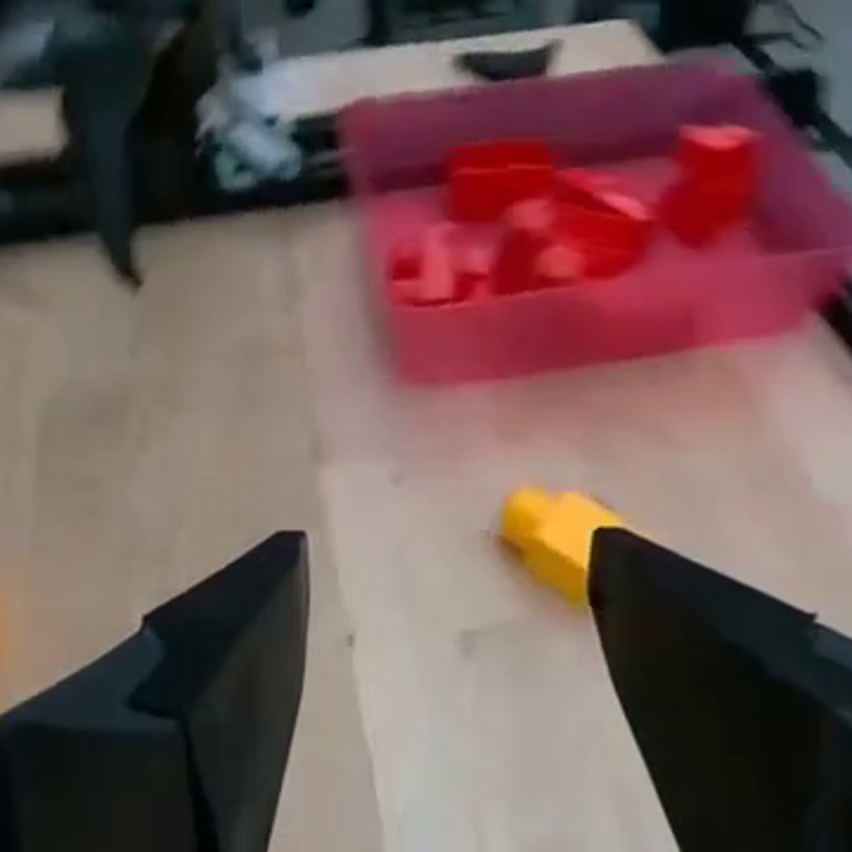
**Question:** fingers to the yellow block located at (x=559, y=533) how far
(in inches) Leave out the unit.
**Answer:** 9.1

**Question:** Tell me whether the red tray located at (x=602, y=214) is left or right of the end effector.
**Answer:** right

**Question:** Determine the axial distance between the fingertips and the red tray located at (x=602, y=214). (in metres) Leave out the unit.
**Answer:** 0.382

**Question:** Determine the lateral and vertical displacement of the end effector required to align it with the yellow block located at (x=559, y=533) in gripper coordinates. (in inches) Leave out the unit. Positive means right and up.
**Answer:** 2.6, -4.0

